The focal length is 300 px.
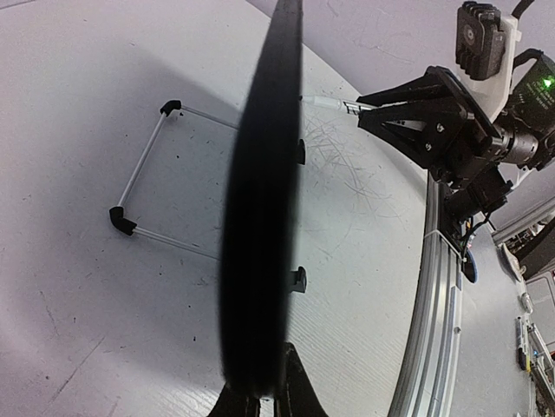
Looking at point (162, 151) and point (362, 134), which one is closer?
point (162, 151)

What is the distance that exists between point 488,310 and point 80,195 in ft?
2.287

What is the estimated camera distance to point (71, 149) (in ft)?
0.712

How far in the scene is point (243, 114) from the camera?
363 mm

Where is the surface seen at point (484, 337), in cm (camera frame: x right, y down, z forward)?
(39.7, 24.9, 40.8)

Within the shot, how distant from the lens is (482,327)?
422mm

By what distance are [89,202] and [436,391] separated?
16.60 inches

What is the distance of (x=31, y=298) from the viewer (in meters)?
0.147

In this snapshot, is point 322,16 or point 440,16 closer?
point 440,16

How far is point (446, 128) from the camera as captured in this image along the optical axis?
0.191m

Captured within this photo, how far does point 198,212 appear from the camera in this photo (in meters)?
0.256

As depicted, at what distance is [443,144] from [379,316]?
20.3 centimetres

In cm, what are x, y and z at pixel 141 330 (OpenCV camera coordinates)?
(-9.0, 8.9, 18.1)

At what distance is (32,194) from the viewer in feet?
0.592

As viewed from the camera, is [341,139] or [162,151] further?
[341,139]

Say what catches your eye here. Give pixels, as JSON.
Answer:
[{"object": "dark band", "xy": [260, 217]}]

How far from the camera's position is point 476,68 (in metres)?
0.154

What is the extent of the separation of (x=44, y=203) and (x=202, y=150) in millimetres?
164
